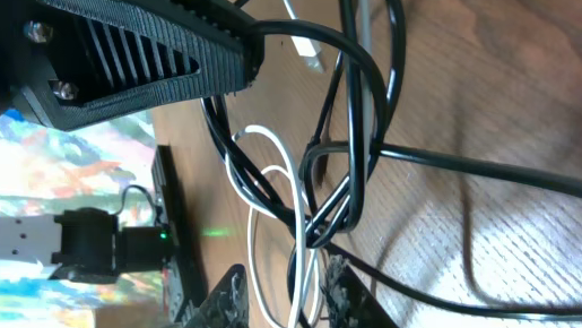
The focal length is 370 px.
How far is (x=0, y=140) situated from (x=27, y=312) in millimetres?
847

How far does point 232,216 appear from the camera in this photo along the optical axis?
1.305 ft

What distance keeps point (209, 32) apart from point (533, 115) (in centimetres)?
13.3

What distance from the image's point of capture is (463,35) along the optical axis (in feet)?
0.60

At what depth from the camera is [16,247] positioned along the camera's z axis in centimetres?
38.7

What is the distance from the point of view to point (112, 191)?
3.792 ft

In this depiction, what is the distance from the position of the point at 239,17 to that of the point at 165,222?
1.519ft

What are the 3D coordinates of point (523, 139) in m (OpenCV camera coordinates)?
(0.097, -0.010, 0.155)

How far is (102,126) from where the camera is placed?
986mm

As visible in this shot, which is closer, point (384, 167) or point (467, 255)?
point (467, 255)

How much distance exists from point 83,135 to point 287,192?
889mm

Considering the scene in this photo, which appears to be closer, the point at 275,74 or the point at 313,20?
the point at 313,20

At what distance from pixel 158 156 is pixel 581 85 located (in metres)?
0.60

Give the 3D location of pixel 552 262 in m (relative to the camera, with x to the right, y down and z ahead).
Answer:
(0.100, 0.038, 0.144)

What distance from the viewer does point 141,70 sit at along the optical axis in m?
0.12

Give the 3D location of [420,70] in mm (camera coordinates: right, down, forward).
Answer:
(70, -51, 201)

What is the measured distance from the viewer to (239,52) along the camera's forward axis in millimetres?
107

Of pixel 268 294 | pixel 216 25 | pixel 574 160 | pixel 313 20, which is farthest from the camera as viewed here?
pixel 268 294

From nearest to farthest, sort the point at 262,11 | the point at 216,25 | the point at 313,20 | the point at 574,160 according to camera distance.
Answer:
the point at 216,25, the point at 574,160, the point at 313,20, the point at 262,11

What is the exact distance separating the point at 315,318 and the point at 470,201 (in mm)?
139

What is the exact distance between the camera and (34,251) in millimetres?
394

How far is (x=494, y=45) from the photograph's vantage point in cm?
16.8

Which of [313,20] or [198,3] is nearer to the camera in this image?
[198,3]
